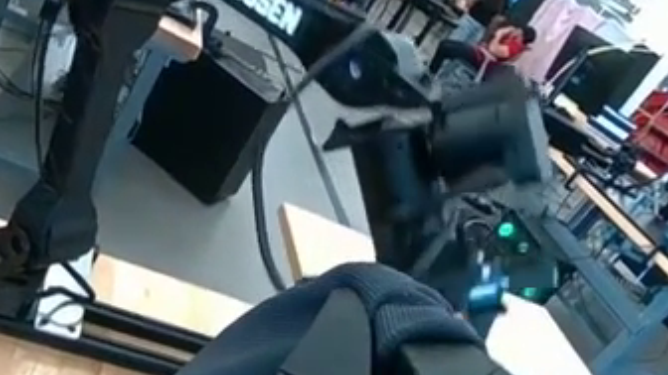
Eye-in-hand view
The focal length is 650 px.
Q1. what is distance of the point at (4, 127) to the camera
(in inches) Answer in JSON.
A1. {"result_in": 86.9}

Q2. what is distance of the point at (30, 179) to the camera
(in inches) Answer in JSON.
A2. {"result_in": 84.4}

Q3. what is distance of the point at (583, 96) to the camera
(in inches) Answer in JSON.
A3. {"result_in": 155.2}

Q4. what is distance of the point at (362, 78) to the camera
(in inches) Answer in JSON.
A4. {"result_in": 18.5}

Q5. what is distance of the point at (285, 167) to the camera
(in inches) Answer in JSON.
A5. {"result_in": 136.3}

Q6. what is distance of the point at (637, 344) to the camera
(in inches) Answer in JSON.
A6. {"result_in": 123.2}

